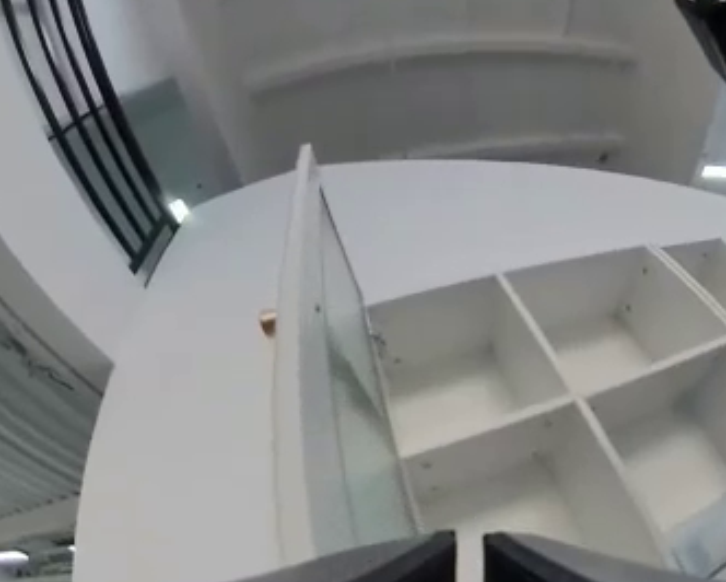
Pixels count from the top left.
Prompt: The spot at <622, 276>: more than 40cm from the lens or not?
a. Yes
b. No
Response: a

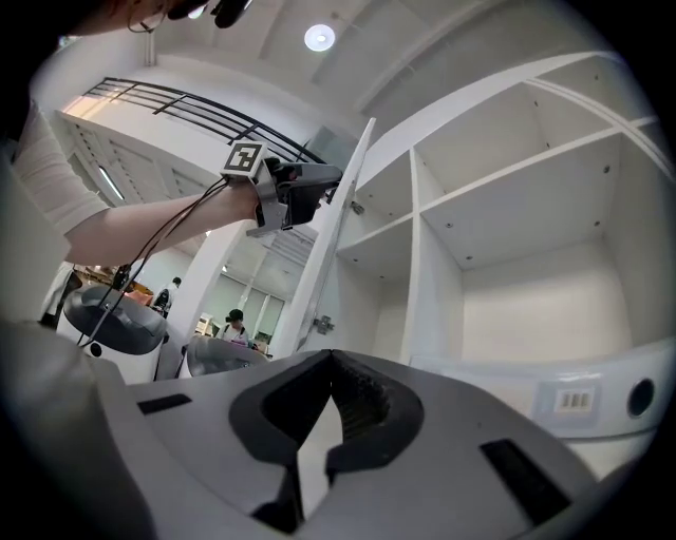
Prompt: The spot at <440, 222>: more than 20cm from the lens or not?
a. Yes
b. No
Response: a

